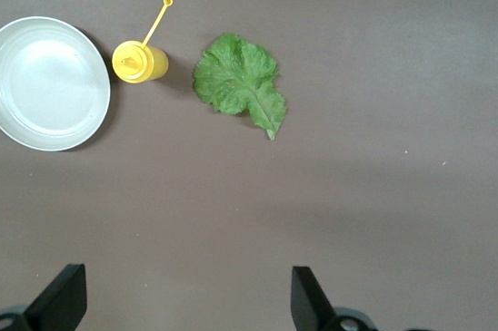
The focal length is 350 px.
### On a mirror-reversed display of this view, which side of the green lettuce leaf would the yellow squeeze bottle near (138, 63) show up on, right or left?
right

### If the green lettuce leaf is struck on the side facing toward the yellow squeeze bottle near (138, 63), which way does it get knocked from the camera's view, left or right?
right

